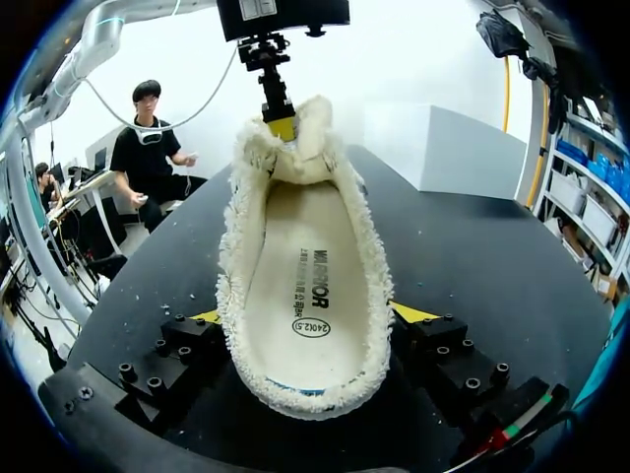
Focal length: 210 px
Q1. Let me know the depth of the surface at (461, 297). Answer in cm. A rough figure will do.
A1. around 13 cm

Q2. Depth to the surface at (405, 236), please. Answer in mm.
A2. around 198 mm

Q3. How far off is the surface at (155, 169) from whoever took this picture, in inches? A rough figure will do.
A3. around 37 in

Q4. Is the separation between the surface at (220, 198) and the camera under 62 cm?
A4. yes

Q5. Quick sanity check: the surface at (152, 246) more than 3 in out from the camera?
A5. yes

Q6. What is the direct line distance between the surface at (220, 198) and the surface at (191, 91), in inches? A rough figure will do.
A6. around 62 in

